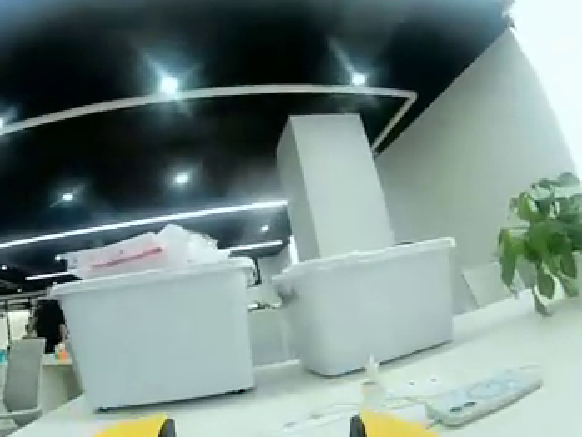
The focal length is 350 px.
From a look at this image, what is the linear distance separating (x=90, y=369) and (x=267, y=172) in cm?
421.0

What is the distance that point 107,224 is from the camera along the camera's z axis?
4855 mm

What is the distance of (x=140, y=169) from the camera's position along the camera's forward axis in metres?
3.948

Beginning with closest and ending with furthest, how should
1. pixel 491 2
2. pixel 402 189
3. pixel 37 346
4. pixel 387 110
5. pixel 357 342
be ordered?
1. pixel 357 342
2. pixel 37 346
3. pixel 491 2
4. pixel 387 110
5. pixel 402 189

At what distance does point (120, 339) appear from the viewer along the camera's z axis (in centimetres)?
60.9

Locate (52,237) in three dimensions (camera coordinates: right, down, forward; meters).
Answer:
(-3.620, 0.224, 4.469)

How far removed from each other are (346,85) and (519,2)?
1861 mm

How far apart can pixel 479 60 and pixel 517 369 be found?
319.0 centimetres

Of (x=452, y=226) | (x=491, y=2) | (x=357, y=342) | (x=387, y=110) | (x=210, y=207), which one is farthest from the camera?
(x=210, y=207)

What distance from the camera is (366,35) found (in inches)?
106.12

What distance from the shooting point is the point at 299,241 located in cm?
346.4

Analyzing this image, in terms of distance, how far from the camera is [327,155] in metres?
3.263

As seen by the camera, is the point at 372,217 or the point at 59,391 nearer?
the point at 59,391

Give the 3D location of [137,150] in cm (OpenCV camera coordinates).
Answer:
(-168.7, -77.9, 360.3)

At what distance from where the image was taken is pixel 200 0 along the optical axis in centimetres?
211.6

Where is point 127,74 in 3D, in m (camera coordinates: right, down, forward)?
(-1.349, -1.253, 2.571)

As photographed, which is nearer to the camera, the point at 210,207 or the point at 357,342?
the point at 357,342

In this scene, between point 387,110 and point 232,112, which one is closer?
point 232,112

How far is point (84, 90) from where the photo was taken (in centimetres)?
255.6

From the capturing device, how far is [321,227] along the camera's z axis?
302.0 centimetres

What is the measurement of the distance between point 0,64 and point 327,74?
289.5 centimetres

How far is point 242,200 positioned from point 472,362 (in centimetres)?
493.5

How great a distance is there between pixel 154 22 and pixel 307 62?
1375 millimetres
